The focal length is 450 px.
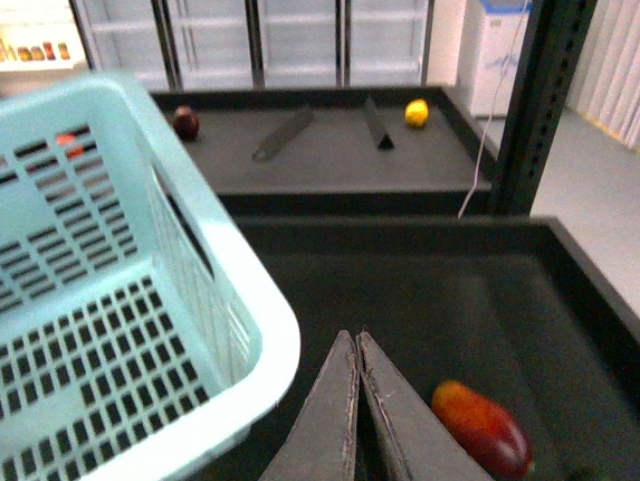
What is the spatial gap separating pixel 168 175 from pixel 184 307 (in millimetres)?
179

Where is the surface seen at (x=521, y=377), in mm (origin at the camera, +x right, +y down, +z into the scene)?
(268, 183, 589)

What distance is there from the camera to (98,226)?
40.3cm

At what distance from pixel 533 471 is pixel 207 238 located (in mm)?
454

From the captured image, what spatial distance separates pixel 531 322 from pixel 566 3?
17.86 inches

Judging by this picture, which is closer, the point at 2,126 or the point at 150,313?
the point at 2,126

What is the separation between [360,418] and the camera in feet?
0.287

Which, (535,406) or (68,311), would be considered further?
(535,406)

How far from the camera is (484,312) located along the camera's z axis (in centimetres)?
69.6

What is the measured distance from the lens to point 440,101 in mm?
1459

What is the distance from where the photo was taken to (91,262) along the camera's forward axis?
41.2cm

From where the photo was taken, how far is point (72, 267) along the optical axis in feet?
1.341

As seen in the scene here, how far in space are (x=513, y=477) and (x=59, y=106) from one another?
53.9 cm

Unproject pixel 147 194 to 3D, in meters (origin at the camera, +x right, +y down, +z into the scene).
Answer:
(-0.150, -0.041, 0.388)

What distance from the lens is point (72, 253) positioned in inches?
15.84

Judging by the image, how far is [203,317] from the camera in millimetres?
353

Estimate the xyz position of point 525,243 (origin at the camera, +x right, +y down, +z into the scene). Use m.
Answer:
(0.372, 0.005, 0.804)

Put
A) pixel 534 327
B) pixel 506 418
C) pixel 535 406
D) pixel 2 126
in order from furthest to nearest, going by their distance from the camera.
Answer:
pixel 534 327 → pixel 535 406 → pixel 506 418 → pixel 2 126

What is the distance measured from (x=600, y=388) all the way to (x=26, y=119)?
2.264 ft

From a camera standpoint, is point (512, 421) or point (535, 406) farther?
point (535, 406)

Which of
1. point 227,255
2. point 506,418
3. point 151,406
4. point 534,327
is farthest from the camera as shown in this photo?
point 534,327

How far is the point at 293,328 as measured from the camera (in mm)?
215
